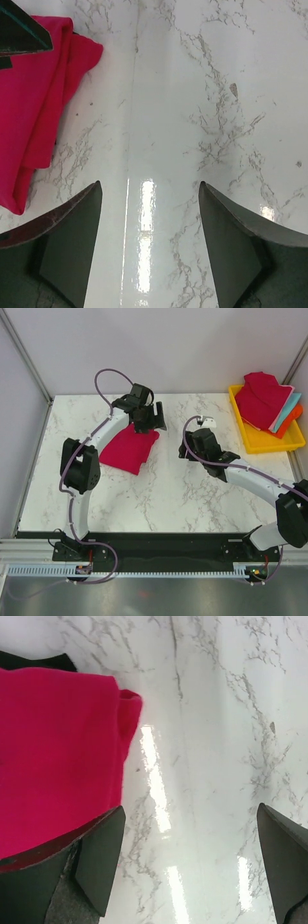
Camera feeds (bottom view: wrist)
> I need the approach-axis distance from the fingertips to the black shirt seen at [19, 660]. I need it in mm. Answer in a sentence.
The approach depth from the fingertips to the black shirt seen at [19, 660] is about 107 mm.
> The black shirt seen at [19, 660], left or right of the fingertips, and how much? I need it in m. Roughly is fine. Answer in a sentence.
To be in line with the black shirt seen at [19, 660], the fingertips should slide 0.12 m left.
